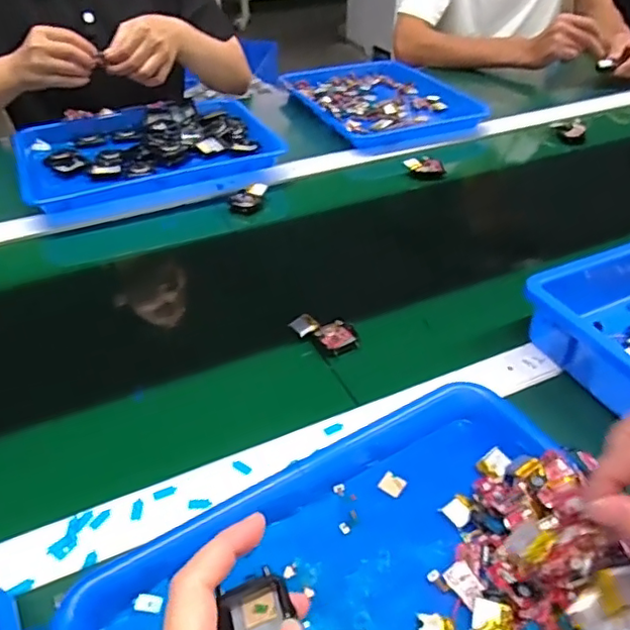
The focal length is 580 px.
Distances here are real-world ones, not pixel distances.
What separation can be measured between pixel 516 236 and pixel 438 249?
0.234 metres

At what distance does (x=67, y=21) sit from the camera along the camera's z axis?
86.8cm

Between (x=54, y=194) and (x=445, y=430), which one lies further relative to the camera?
(x=54, y=194)

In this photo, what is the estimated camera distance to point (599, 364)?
17.74 inches

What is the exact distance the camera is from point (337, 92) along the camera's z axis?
96.3 centimetres

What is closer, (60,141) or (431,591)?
(431,591)

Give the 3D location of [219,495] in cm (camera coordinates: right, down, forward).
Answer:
(-6.7, 12.7, 40.7)

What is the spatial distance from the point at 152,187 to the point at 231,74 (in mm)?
357

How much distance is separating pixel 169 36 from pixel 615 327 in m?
0.685

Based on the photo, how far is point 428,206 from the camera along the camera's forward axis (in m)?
1.721

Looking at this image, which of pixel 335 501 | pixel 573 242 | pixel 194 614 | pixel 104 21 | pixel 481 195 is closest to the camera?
pixel 194 614

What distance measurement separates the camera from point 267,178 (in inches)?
30.02

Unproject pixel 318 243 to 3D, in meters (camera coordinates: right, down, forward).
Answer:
(0.012, -0.235, 1.915)

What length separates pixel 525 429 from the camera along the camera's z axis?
42.1 cm

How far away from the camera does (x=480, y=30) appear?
119.5 cm

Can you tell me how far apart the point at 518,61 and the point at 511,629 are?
0.982 m

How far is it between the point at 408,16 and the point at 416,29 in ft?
0.101

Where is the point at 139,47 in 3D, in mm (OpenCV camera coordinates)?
(-237, -362, 785)

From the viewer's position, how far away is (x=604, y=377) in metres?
0.451

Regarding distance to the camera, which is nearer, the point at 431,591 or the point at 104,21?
the point at 431,591

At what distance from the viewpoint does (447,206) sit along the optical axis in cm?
166.6

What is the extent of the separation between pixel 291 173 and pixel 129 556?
0.554 meters

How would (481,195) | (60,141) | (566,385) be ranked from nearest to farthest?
(566,385)
(60,141)
(481,195)
